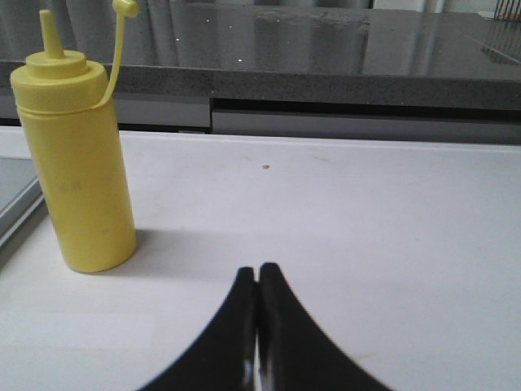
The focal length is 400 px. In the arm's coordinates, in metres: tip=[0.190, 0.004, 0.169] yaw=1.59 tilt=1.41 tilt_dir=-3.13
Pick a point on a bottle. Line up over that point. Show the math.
Bottle: at (80, 167)
Going straight down, the gripper lands: below the picture
Gap right in the picture ≈ -0.128 m
Gap up in the picture ≈ 0.168 m
Picture right, in the arm's axes = (cos(yaw), sin(yaw)) = (cos(1.59), sin(1.59)) = (-0.019, 1.000)
Picture up, in the arm's axes = (-sin(yaw), cos(yaw)) = (-1.000, -0.019)
Move = gap right × picture right + gap up × picture up = -0.128 × (-0.019, 1.000) + 0.168 × (-1.000, -0.019) = (-0.166, -0.131) m
New position = tip + move = (0.190, 0.004) + (-0.166, -0.131) = (0.024, -0.127) m
Length of the move = √((-0.166)² + (-0.131)²) = 0.211 m
Lined up already (within 0.02 m)? 0.211 ≥ 0.02, so no
